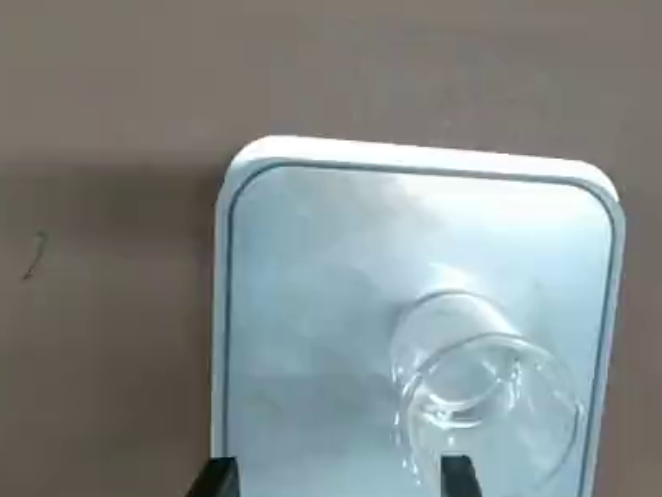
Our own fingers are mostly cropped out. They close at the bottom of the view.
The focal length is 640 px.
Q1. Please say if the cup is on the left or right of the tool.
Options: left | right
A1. right

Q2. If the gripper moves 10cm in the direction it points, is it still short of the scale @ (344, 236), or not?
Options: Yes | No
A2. No

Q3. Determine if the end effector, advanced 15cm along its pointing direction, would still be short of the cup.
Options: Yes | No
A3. No

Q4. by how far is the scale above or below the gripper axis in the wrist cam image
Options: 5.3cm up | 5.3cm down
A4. 5.3cm up

